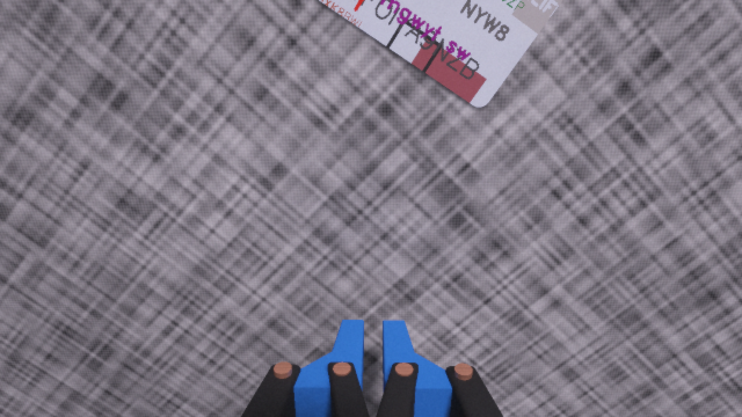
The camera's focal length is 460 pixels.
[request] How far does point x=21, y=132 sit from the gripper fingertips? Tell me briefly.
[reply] Around 127 mm, I'd say.
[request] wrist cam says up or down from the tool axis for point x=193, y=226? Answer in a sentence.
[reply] It has to go up to point at point x=193, y=226.
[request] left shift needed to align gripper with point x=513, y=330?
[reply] no
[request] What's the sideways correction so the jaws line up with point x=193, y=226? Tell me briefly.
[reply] About 61 mm to the left, I think.
